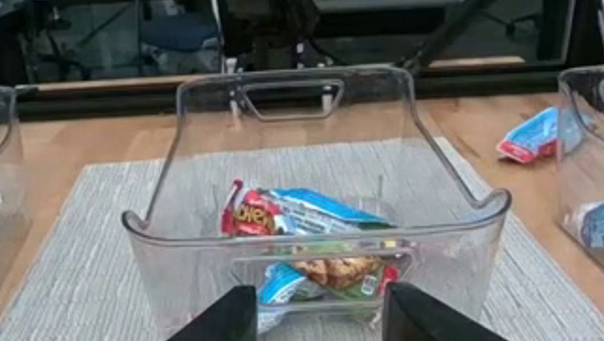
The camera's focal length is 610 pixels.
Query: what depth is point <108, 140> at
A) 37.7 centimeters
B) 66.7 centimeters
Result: B)
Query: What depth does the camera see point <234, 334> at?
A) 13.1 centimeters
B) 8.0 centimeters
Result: B)
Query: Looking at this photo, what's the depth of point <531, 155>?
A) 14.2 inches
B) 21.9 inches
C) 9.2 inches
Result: B)
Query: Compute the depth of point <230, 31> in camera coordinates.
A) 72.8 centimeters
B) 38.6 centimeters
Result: A)
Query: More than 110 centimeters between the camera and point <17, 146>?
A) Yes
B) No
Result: B)
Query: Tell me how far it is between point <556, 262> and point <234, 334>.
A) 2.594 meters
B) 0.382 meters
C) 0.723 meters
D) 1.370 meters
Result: B)
